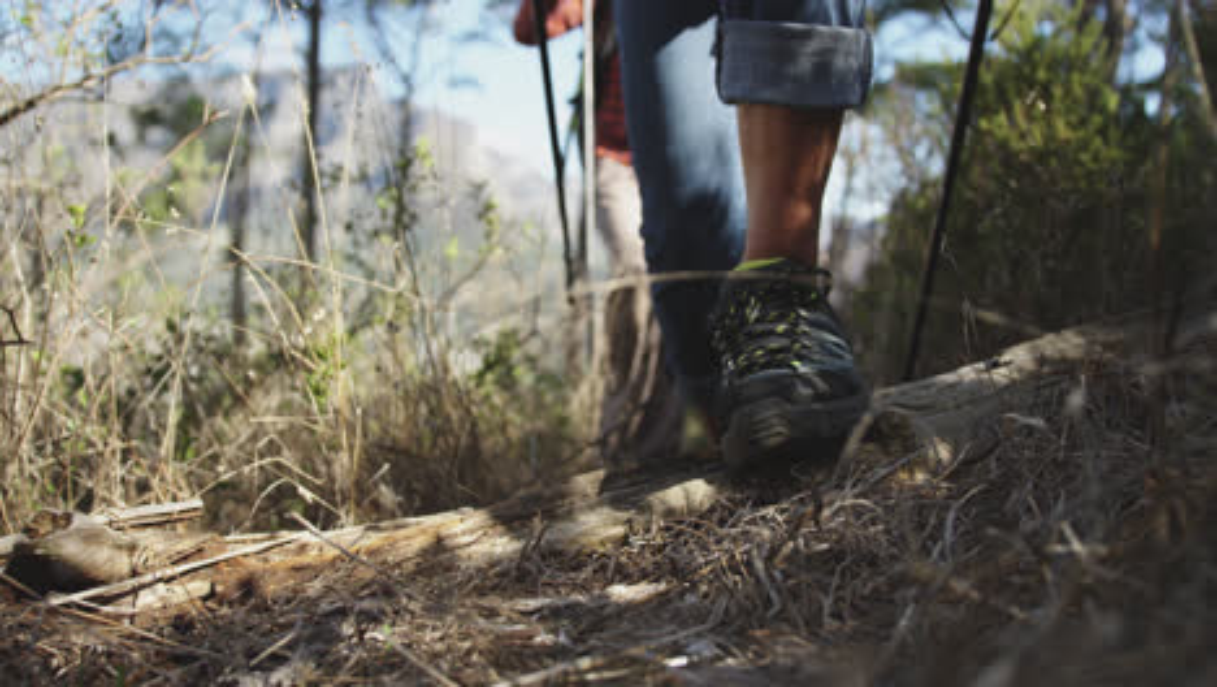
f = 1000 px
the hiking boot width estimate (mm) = 104
